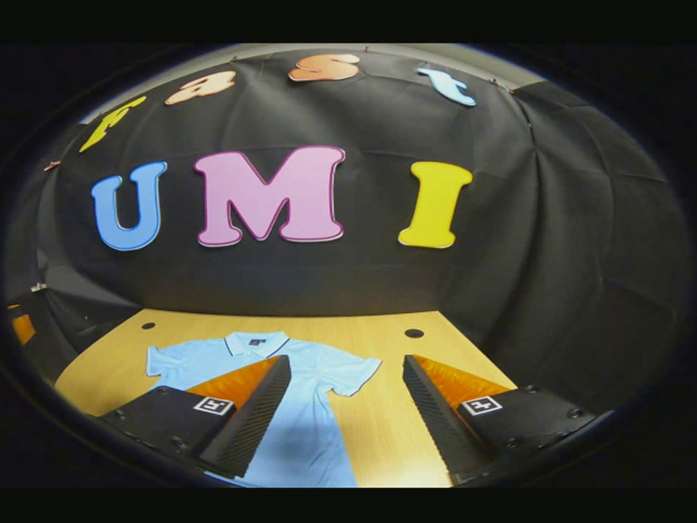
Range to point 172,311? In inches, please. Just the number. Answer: 24.4
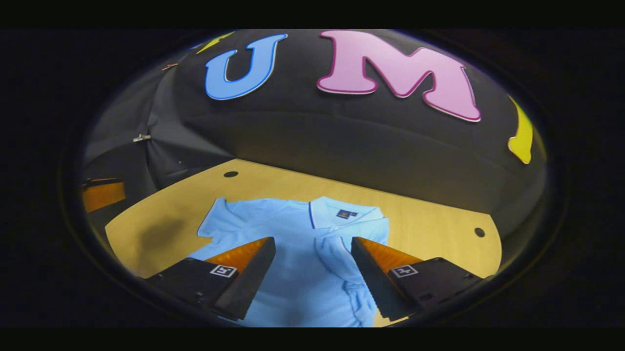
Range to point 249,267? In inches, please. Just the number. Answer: 3.2
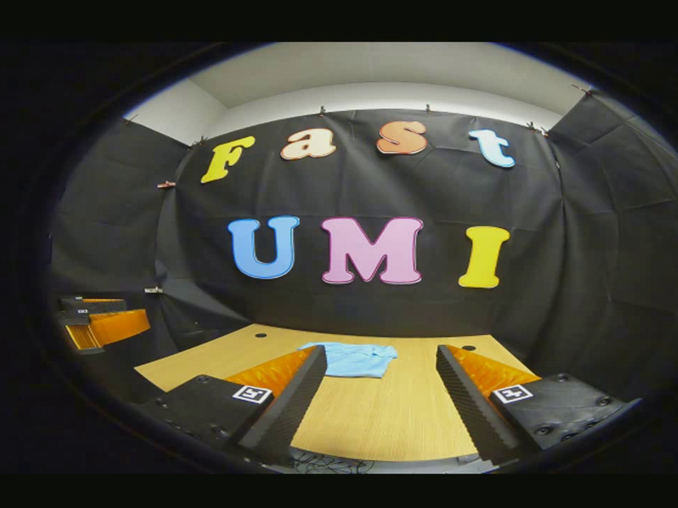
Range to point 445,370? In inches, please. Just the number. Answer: 4.1
